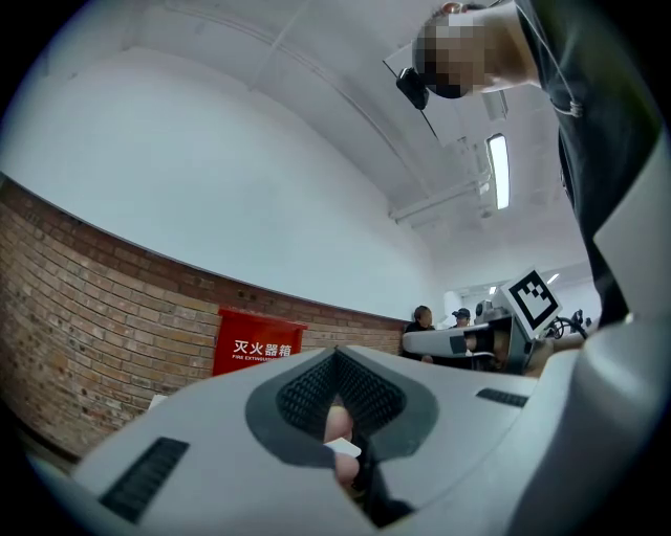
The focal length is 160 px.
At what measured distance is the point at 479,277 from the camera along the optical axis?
94.72 inches

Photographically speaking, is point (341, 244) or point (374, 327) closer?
point (341, 244)

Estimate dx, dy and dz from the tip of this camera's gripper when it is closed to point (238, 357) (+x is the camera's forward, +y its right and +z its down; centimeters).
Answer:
(34.3, -34.5, 25.7)

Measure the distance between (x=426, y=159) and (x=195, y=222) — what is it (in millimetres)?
2399

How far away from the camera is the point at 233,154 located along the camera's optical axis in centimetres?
75.8

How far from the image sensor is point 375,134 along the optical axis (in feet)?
4.436

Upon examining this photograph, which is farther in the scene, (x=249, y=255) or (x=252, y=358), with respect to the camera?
(x=249, y=255)

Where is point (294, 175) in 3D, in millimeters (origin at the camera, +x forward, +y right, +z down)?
(1055, -312, -690)

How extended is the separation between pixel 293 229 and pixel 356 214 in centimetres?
76.6

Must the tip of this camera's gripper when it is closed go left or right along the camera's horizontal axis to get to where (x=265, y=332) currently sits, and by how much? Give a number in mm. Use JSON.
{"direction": "left", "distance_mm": 271}

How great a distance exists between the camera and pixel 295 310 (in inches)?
40.55

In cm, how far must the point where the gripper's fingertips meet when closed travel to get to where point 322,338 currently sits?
113.6

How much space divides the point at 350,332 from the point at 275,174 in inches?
54.66

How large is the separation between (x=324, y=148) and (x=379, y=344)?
2.152 metres

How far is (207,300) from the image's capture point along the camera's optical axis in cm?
68.8

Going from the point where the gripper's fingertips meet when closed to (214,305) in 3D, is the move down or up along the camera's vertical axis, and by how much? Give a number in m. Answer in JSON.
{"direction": "down", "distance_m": 0.145}

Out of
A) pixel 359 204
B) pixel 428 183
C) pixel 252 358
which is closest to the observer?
pixel 252 358

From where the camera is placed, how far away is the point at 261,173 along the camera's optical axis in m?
0.880

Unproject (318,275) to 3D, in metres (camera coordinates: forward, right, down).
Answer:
(1.048, -0.120, 0.053)

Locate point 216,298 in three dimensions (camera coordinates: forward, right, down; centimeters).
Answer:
(72.4, -64.2, 16.6)

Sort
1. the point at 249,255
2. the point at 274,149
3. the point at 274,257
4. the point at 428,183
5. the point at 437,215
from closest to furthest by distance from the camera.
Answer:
the point at 249,255
the point at 274,257
the point at 274,149
the point at 428,183
the point at 437,215

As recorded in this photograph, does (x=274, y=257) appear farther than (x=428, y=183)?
No

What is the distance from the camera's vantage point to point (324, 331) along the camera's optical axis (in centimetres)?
115.7

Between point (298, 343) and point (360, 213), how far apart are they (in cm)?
133.8

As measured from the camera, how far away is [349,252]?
51.55 inches

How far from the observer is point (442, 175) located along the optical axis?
1.775 meters

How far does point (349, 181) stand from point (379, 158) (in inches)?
21.26
